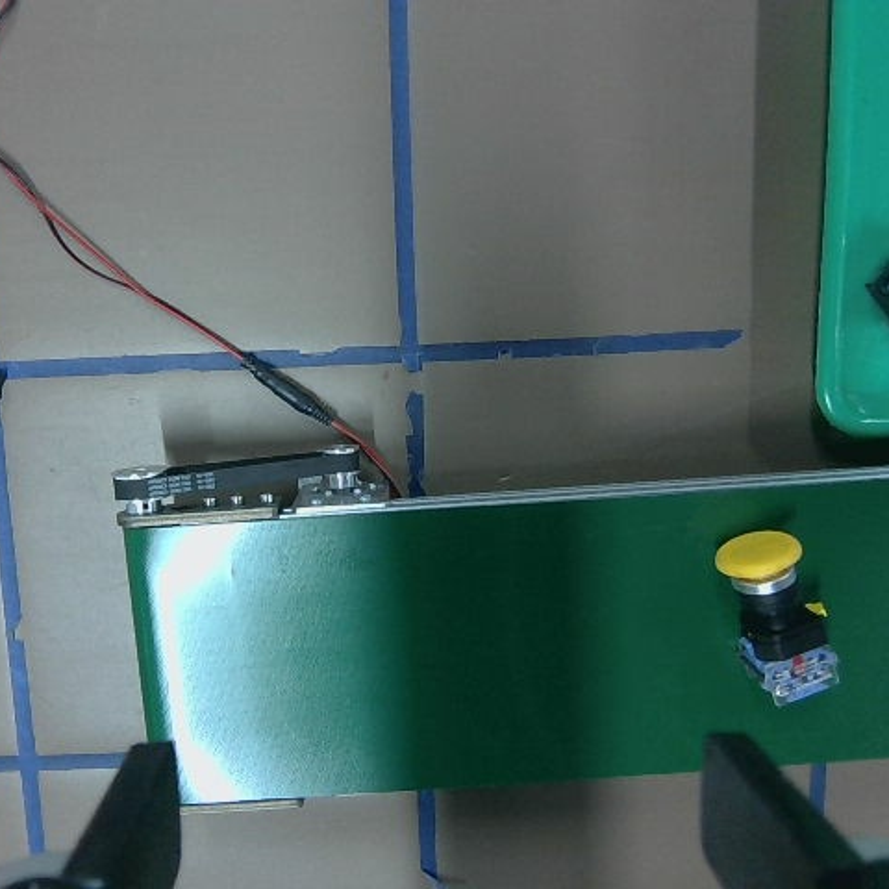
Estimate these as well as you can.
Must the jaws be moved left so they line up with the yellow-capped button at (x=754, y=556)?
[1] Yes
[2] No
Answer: [2]
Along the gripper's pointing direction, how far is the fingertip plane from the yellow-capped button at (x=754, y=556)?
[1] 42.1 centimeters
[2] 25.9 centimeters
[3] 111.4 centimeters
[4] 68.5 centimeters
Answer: [2]
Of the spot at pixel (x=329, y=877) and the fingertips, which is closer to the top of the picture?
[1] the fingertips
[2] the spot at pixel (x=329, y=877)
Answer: [1]
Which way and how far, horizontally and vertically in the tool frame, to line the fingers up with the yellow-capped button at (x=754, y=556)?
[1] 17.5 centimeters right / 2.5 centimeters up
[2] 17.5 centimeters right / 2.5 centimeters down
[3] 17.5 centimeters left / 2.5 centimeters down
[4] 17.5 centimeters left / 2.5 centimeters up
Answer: [2]
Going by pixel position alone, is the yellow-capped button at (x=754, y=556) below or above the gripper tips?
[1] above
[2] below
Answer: [1]
